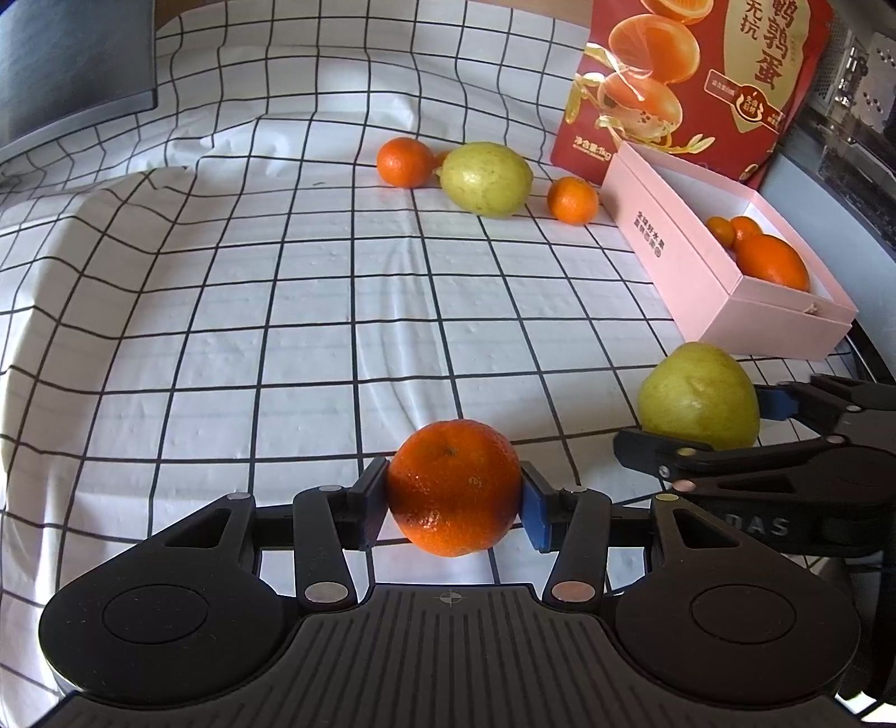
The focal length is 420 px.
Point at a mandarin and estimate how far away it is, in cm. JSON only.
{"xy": [455, 476], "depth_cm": 12.1}
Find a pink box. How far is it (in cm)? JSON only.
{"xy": [720, 307], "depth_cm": 21.8}
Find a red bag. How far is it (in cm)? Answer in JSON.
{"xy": [707, 82], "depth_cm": 27.0}
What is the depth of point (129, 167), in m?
0.269
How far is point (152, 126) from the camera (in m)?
0.274
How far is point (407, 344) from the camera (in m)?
0.215
